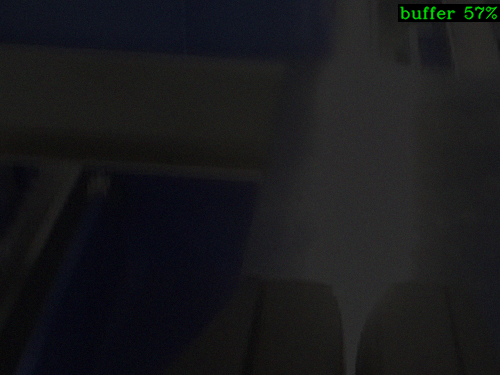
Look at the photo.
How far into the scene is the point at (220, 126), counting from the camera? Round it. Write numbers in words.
sixty-three centimetres

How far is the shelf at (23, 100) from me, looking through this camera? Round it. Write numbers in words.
sixty-three centimetres

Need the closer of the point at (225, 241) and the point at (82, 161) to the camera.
the point at (82, 161)

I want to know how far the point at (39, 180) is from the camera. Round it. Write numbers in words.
one hundred thirty-four centimetres

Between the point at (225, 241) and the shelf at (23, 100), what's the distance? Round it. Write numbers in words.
sixty-four centimetres

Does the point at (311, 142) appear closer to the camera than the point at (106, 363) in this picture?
yes

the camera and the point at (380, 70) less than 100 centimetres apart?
yes

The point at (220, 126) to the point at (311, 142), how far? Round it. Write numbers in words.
sixteen centimetres

